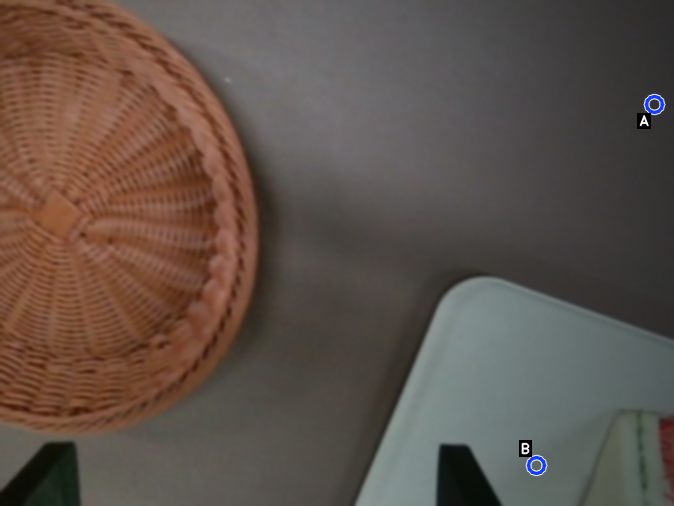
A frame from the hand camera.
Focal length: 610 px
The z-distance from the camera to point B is 45.7cm.
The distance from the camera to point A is 39.7cm.
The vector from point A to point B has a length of 26.4cm.
